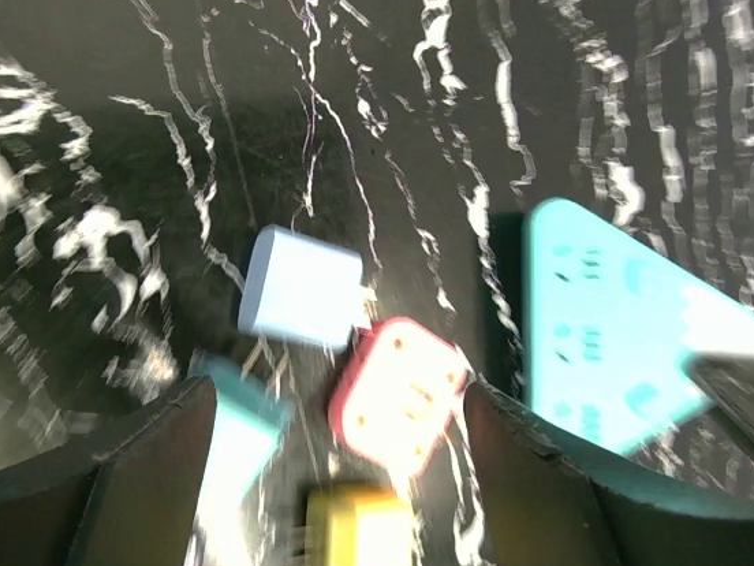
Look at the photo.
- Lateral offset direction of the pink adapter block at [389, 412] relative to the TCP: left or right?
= right
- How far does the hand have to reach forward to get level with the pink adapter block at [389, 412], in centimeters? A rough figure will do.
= 5
